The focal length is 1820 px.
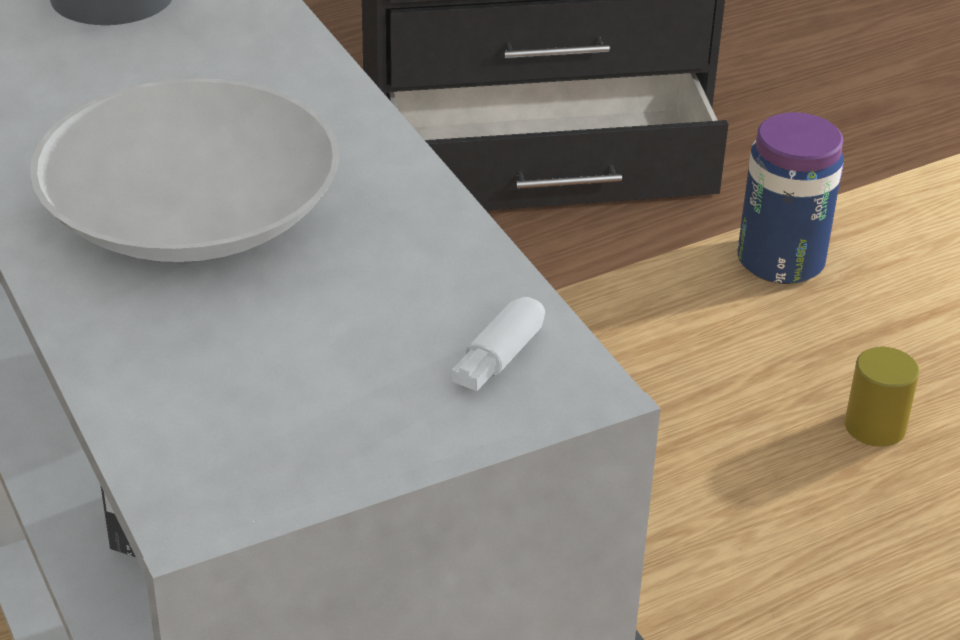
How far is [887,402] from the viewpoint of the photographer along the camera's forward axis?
4.449 ft

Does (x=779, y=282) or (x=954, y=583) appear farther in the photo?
(x=779, y=282)

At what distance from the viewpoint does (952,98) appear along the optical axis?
3139 millimetres

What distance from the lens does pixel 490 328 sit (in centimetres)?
74.6

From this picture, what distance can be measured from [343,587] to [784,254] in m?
0.884

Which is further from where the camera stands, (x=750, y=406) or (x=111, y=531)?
(x=750, y=406)

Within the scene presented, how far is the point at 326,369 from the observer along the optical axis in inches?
29.31

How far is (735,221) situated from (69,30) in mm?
1981

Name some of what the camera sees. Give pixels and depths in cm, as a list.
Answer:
- plug (499, 342): 73.9 cm
- jar (790, 197): 148.1 cm

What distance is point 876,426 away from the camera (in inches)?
54.02

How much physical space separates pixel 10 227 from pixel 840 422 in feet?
2.545

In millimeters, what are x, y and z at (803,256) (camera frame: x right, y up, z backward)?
(270, 53, -1519)

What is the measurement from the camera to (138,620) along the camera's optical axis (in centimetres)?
92.7

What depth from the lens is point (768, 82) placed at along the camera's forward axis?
3.167 meters

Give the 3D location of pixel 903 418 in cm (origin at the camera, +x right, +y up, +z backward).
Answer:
(31.9, -7.4, -137.2)

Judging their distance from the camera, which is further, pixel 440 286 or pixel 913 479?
pixel 913 479

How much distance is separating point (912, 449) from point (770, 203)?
240 millimetres

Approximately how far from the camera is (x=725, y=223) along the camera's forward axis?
2.834 m
